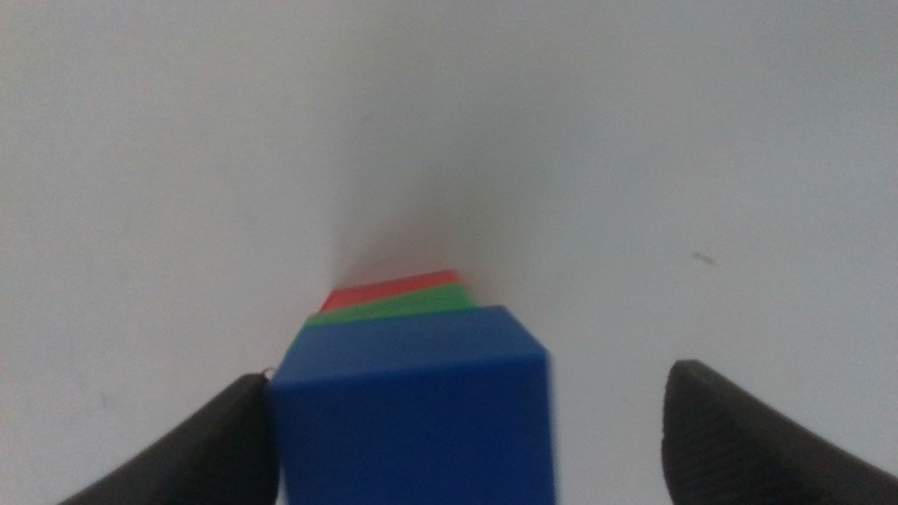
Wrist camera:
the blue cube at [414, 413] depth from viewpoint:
12.4 cm
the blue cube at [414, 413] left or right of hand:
Left
